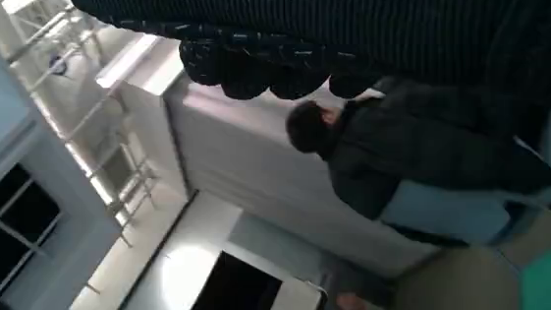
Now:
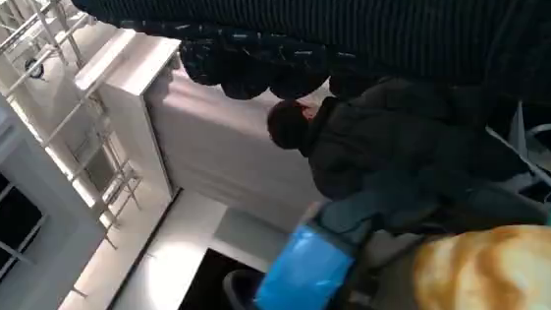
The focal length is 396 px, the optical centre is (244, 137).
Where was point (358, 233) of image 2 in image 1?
moved
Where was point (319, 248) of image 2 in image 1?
moved
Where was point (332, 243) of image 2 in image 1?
moved
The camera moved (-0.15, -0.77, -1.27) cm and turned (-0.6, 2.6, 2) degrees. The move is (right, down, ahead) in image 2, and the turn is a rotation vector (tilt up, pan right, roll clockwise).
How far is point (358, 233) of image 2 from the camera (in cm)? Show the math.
In image 1: it moved, so can't triangulate
Depth: about 18.2 cm
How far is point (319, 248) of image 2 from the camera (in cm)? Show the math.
In image 1: it moved, so can't triangulate
Depth: about 18.0 cm
